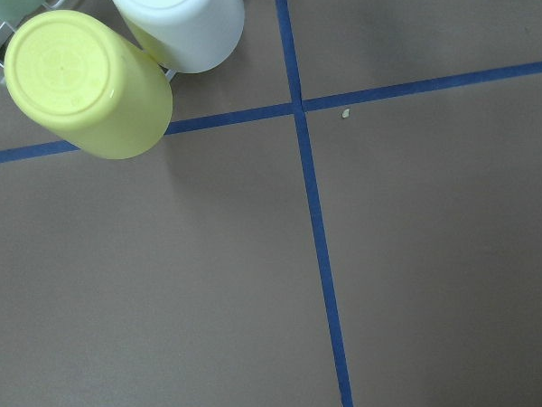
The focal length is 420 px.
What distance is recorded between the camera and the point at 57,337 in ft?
1.190

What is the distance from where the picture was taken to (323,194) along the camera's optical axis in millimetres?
363

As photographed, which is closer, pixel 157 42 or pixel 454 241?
pixel 157 42

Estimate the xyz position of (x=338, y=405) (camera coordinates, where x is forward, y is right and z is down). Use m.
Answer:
(0.370, 0.060, 0.179)

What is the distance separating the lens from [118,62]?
20.3 centimetres

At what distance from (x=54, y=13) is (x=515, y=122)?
0.355 m

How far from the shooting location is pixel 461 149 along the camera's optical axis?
0.364 metres

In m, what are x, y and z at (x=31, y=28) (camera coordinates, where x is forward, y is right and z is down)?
(0.197, -0.112, -0.082)

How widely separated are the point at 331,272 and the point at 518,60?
0.804 feet

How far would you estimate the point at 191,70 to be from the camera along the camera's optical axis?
283 millimetres

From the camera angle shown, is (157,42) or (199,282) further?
(199,282)

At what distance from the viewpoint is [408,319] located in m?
0.368

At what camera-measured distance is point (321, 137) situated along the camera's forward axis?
0.361 m

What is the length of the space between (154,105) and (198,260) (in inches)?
6.18

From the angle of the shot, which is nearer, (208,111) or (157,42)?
(157,42)

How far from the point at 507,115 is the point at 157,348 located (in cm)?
36.5

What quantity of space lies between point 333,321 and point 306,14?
0.866ft

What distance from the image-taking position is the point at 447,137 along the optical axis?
14.30 inches

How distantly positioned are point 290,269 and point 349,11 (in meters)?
0.226

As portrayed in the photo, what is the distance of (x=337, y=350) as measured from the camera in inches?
14.47

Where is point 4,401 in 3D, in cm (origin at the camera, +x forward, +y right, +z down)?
(36.4, -23.4, 17.3)
